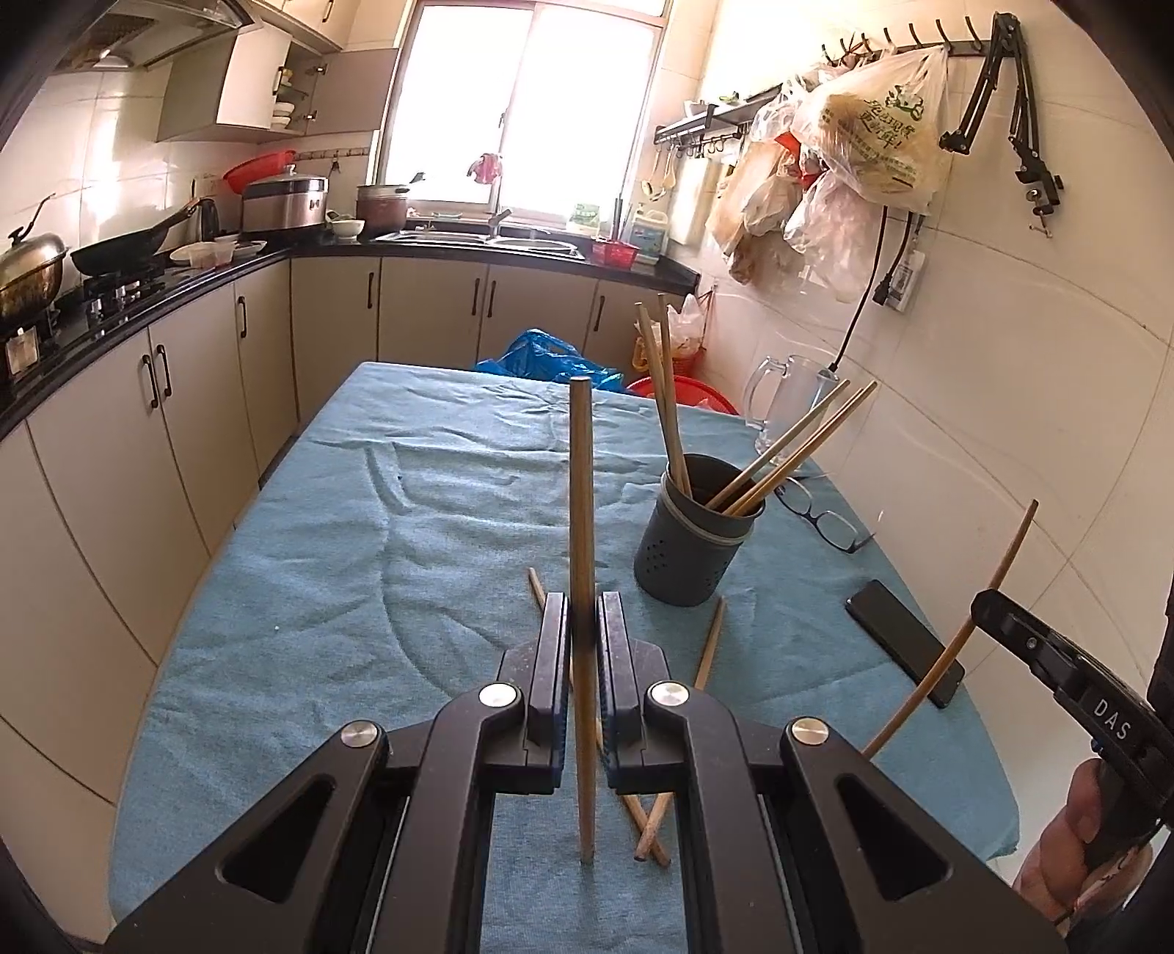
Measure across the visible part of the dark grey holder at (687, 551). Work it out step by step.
Physical size ≈ 12.5 cm
Opposite edges: (651, 595), (730, 465)
Apparent size = √((730 - 651)² + (595 - 465)²) = 152 px
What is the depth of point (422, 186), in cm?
159.9
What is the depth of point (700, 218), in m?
1.368
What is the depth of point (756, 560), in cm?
42.5
